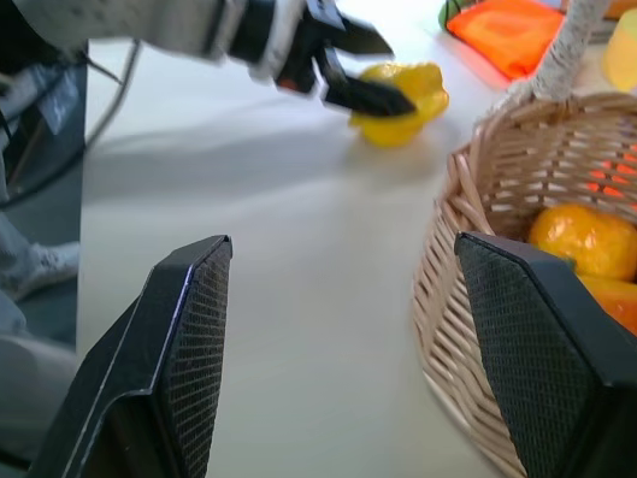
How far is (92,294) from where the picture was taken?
265mm

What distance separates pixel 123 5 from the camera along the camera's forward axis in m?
0.270

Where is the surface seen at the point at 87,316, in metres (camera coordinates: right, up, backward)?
(-0.127, -0.042, -0.255)

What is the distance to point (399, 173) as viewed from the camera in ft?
1.182

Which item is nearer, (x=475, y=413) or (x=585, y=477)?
(x=585, y=477)

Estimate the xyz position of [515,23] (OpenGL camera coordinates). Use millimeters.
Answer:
(214, 234, -514)

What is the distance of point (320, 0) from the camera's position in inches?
12.35

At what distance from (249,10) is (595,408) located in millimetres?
299

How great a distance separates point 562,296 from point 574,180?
252 millimetres

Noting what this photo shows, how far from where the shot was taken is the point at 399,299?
10.73 inches

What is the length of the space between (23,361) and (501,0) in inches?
23.75

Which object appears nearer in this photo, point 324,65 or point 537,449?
point 537,449

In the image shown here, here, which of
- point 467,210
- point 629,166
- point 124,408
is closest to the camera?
point 124,408

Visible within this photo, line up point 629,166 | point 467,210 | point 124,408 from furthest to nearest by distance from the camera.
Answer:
point 629,166 → point 467,210 → point 124,408

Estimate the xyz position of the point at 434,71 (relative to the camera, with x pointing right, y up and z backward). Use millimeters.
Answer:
(89, 130, -367)

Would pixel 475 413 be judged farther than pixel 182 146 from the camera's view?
No

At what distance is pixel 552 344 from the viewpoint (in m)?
0.068

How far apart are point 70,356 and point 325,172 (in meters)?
0.282

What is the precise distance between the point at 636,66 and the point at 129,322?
22.76 inches

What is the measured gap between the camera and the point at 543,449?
2.77 inches

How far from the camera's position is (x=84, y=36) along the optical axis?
282mm

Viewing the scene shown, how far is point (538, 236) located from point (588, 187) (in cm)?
5.1

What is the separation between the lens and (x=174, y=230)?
300 mm
